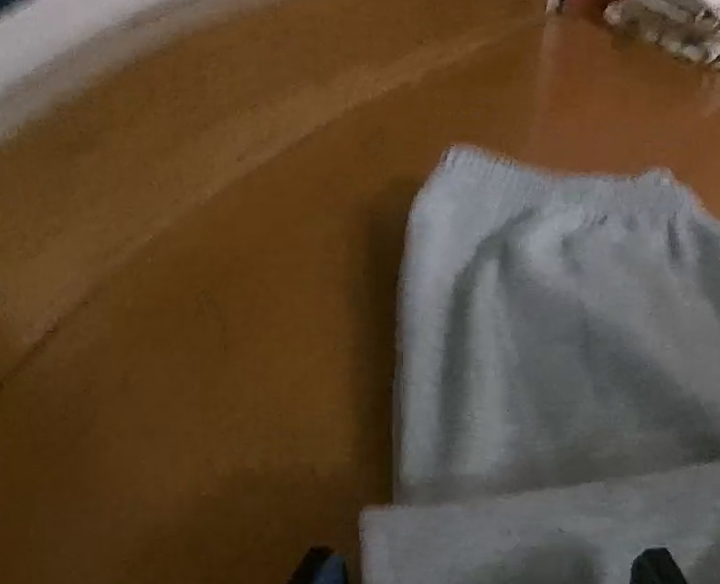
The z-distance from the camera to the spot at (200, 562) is 161 mm.
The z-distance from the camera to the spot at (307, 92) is 321 mm.
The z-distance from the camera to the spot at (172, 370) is 218 mm.
